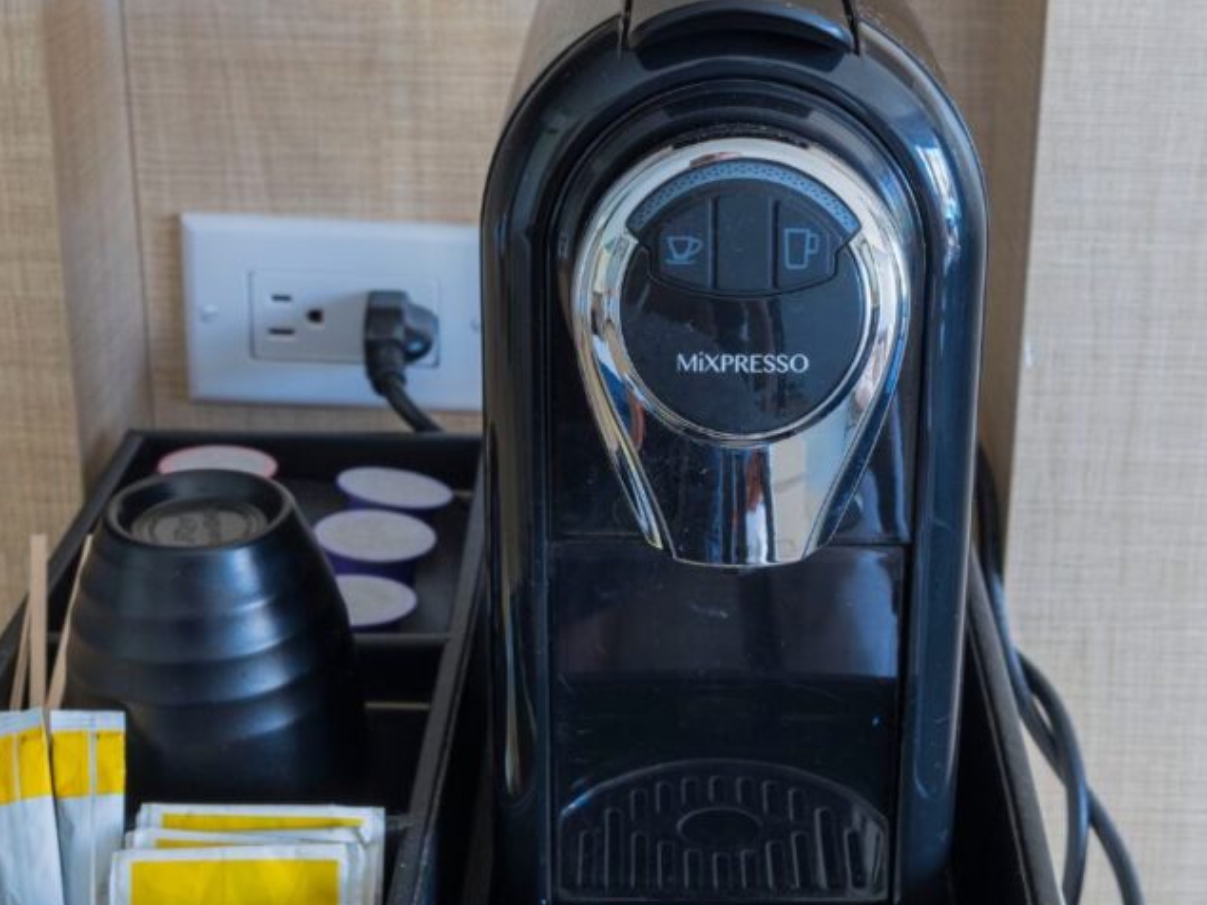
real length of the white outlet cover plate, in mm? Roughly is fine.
112 millimeters
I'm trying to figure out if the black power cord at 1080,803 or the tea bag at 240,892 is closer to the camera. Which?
the tea bag
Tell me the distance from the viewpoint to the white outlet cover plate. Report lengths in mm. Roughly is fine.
1261 millimeters
